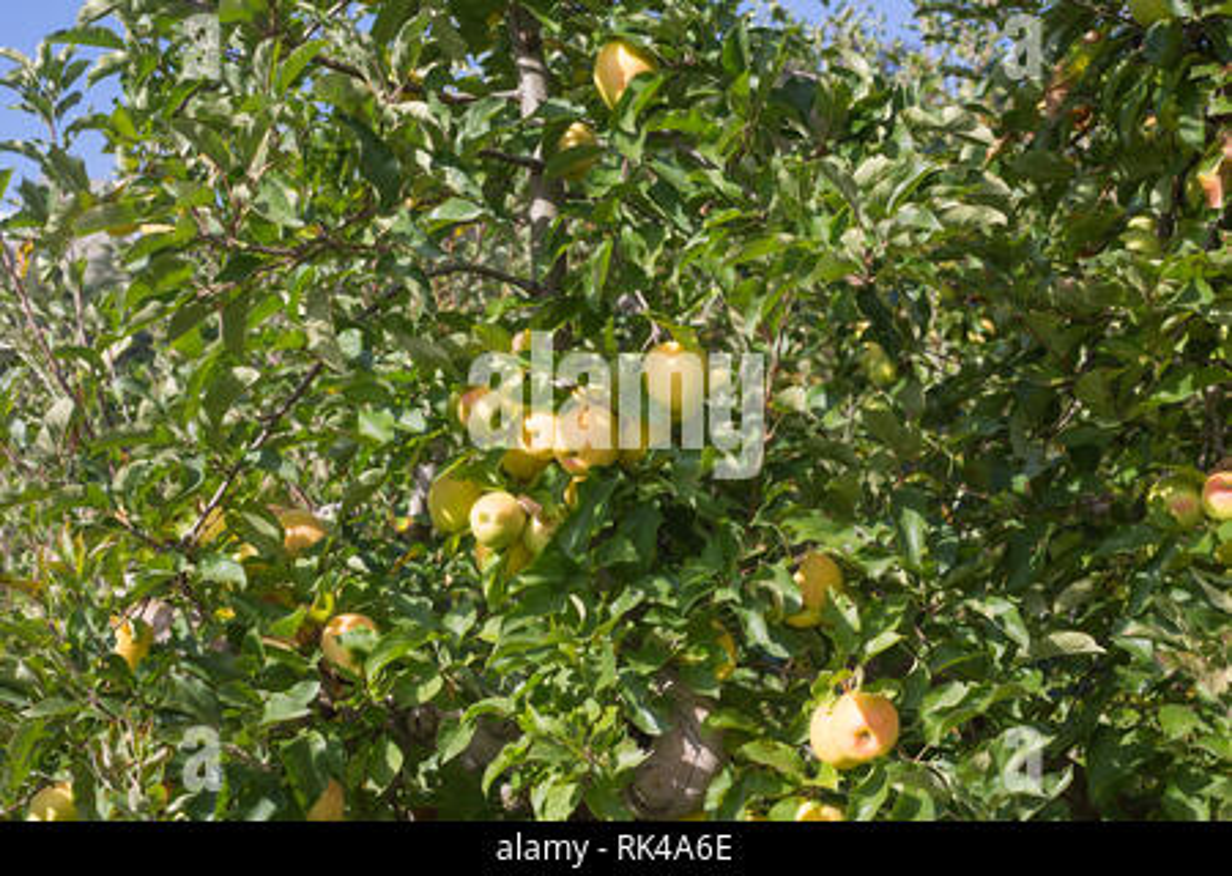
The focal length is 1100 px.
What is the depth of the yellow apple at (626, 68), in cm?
161.6
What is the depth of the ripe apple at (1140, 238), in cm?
192.6
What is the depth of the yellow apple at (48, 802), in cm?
156.6
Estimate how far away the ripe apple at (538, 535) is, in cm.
157.8
